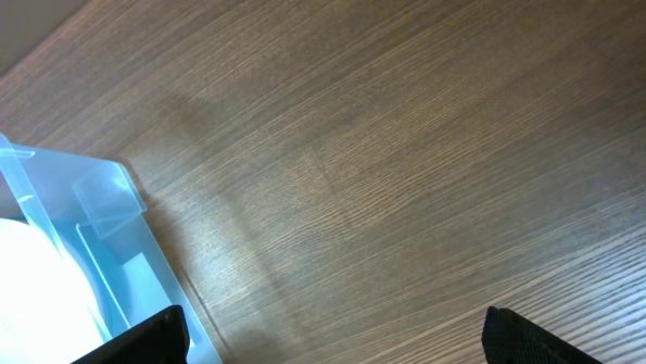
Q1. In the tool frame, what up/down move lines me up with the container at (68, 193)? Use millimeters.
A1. It's 58 mm down.

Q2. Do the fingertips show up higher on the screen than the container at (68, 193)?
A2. No.

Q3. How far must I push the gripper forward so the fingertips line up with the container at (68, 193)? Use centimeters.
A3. About 21.1 cm.

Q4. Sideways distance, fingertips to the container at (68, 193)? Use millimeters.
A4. My estimate is 248 mm left.

